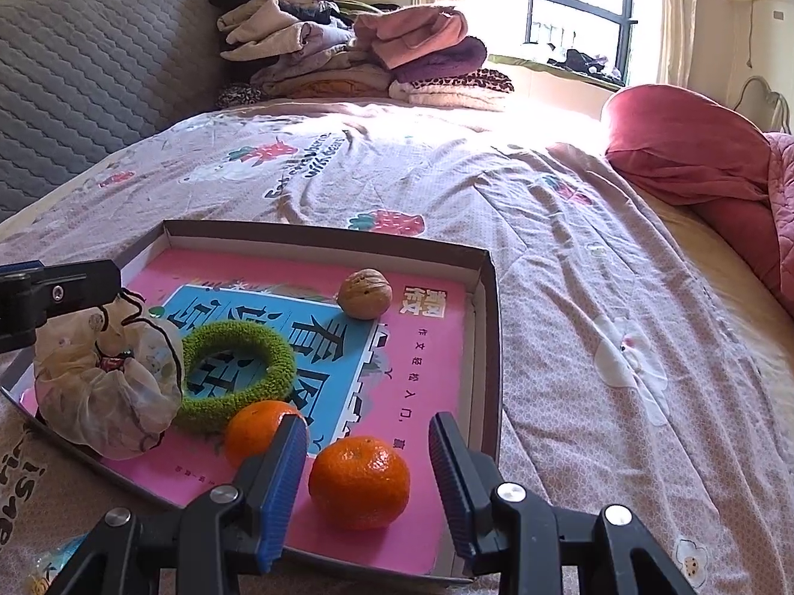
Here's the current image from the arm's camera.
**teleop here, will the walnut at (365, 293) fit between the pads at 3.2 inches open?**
yes

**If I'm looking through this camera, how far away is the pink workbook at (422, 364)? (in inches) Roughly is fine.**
8 inches

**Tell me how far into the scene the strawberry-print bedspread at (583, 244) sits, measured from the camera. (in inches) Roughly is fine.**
13 inches

